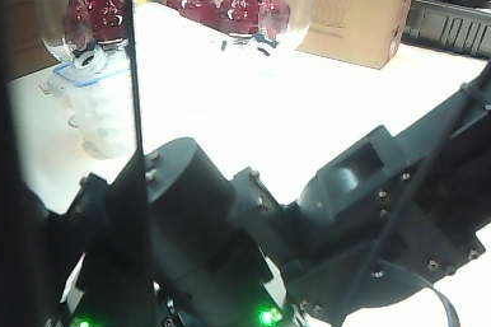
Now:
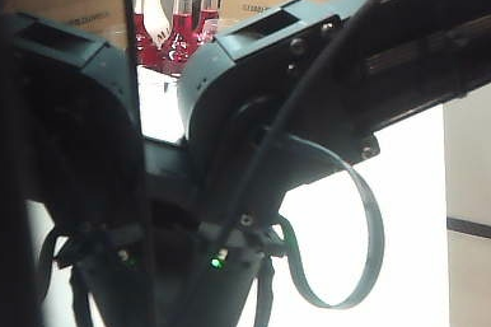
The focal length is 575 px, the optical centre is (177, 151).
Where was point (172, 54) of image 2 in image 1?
[231, 12]
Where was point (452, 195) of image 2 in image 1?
out of view
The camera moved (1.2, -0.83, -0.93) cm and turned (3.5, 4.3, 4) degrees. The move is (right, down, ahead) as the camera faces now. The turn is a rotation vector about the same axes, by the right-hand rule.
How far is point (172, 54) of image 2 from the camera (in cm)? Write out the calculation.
Match in image 1: (231, 12)
Lens distortion: small
Without the rotation = (231, 12) rotated by (-3.5, -4.3, -4) degrees = (179, 47)
Shift in x = 179 - 172 = 7 px, too small to triangulate
Depth by eye ≈ 97.0 cm
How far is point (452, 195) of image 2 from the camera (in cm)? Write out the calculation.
Match in image 1: out of view, so can't triangulate
Depth by eye ≈ 213.6 cm
